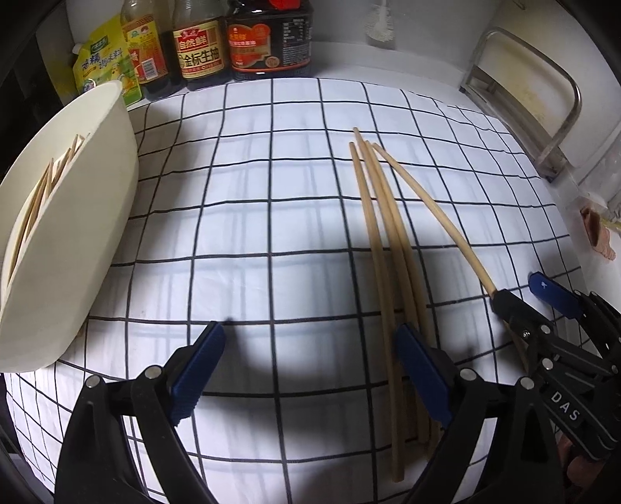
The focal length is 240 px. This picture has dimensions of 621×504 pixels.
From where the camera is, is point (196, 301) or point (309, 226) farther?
point (309, 226)

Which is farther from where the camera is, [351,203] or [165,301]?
[351,203]

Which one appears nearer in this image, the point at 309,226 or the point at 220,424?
the point at 220,424

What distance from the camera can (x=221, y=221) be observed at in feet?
0.469

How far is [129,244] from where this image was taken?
13.3cm

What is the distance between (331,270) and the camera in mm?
133

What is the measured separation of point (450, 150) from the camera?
7.29 inches

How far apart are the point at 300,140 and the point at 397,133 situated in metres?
0.092

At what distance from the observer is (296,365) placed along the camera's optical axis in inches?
4.41

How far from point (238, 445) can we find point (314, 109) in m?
0.260

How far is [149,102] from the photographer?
0.735 ft

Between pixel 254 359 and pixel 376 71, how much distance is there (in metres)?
0.392

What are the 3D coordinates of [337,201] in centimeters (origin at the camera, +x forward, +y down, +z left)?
(15.3, -3.9, -1.8)

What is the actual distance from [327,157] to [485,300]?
0.156m

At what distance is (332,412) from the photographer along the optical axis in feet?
0.336

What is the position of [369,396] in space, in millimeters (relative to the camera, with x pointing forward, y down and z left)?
(106, 71, -31)

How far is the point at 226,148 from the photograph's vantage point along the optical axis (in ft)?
0.561
